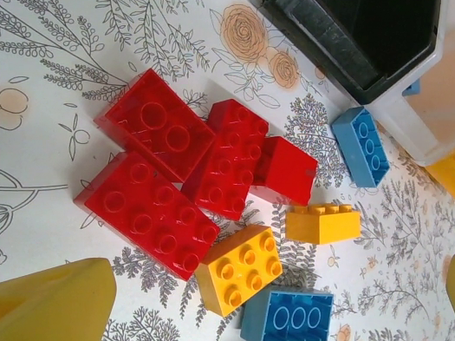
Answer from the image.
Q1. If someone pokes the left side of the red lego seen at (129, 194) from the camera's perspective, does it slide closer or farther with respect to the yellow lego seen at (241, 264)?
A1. Closer.

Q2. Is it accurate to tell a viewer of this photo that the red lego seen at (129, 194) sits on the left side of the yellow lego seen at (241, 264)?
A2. Yes.

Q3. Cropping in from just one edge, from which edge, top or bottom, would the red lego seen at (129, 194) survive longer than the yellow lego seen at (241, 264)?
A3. Bottom.

